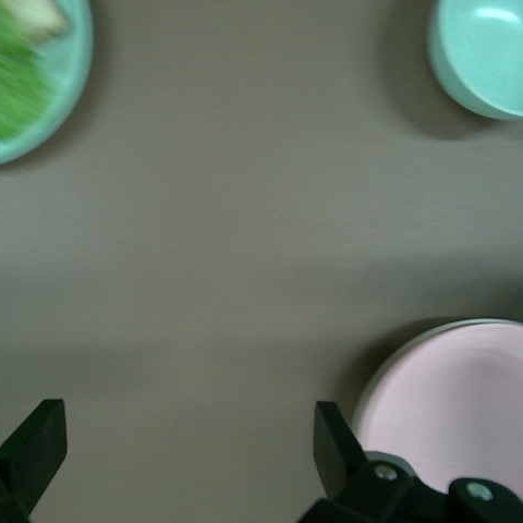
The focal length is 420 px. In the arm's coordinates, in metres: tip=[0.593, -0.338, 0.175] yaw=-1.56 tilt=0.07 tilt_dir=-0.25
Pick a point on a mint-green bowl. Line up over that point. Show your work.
Mint-green bowl: at (501, 55)
Going straight down, the gripper lands at: (199, 338)
Offset right in the image ~ 0.241 m
Offset up in the image ~ 0.220 m
Image right, in the arm's axes = (cos(yaw), sin(yaw)) = (cos(-1.56), sin(-1.56)) = (0.011, -1.000)
Image up, in the arm's axes = (-sin(yaw), cos(yaw)) = (1.000, 0.011)
Move = offset right * image right + offset up * image up = 0.241 * (0.011, -1.000) + 0.220 * (1.000, 0.011) = (0.223, -0.239) m
New position = tip + move = (0.593, -0.338) + (0.223, -0.239) = (0.816, -0.577) m
Distance to move = sqrt(0.223**2 + (-0.239)**2) = 0.327 m
Already lined up (within 0.02 m)? 0.327 >= 0.02, so no
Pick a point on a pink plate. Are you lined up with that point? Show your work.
Pink plate: at (474, 414)
Going straight down, the gripper lands at: (199, 338)
Offset right in the image ~ 0.220 m
Offset up in the image ~ -0.064 m
Image right, in the arm's axes = (cos(yaw), sin(yaw)) = (cos(-1.56), sin(-1.56)) = (0.011, -1.000)
Image up, in the arm's axes = (-sin(yaw), cos(yaw)) = (1.000, 0.011)
Move = offset right * image right + offset up * image up = 0.220 * (0.011, -1.000) + (-0.064) * (1.000, 0.011) = (-0.062, -0.221) m
New position = tip + move = (0.593, -0.338) + (-0.062, -0.221) = (0.531, -0.559) m
Distance to move = sqrt((-0.062)**2 + (-0.221)**2) = 0.230 m
Lined up (within 0.02 m)? 0.230 >= 0.02, so no
